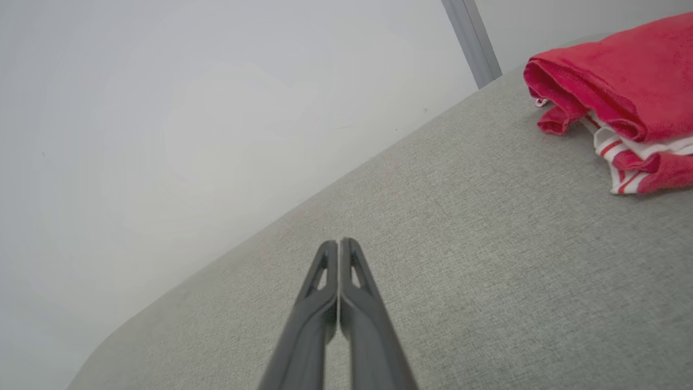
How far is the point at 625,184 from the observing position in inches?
7.55

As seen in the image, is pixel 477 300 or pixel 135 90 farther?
pixel 135 90

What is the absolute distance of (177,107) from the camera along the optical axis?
1.807ft

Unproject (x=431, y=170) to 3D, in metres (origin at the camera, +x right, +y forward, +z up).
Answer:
(0.089, 0.327, 0.025)

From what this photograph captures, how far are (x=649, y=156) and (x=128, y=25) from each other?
66.8 centimetres

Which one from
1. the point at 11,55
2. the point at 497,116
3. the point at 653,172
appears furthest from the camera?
the point at 11,55

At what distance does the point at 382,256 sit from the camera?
26.9 cm

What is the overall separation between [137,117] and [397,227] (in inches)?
21.04

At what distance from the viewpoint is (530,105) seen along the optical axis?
32.5 centimetres

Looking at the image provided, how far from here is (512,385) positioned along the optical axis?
0.523 ft

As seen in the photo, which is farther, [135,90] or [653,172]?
[135,90]

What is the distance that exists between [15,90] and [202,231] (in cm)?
39.4

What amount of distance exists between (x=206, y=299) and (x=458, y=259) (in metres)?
0.336

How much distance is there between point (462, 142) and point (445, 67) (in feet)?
0.998

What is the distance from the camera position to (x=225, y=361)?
0.287m

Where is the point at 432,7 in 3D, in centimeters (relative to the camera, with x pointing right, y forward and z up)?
(14.8, 52.9, 32.1)

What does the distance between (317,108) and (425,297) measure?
44.8cm

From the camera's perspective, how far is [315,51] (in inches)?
21.22

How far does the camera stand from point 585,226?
194mm

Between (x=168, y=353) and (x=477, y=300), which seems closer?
(x=477, y=300)

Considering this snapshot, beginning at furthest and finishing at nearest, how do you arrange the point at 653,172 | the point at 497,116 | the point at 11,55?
1. the point at 11,55
2. the point at 497,116
3. the point at 653,172

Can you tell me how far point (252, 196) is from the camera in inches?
25.41

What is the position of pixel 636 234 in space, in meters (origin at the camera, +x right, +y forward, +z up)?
(0.163, 0.174, -0.022)
